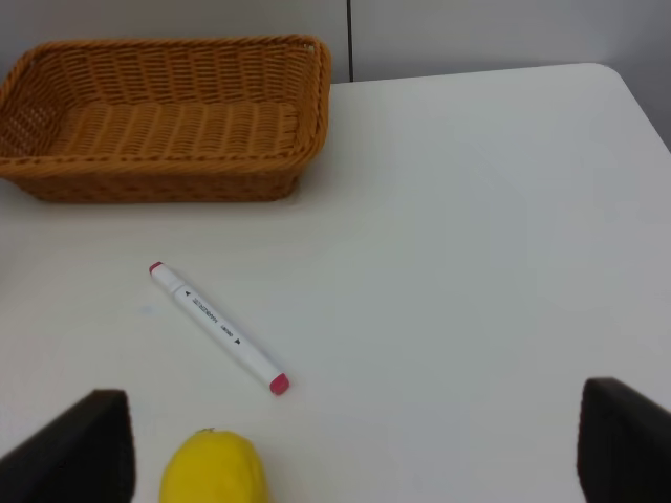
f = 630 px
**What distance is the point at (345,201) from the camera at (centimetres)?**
53.6 cm.

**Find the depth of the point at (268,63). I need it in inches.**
23.8 in.

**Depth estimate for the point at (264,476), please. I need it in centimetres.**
34.9 cm.

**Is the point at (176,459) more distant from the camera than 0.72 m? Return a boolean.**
False

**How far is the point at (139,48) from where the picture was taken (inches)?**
23.2 in.

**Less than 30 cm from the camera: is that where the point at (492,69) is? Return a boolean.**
False

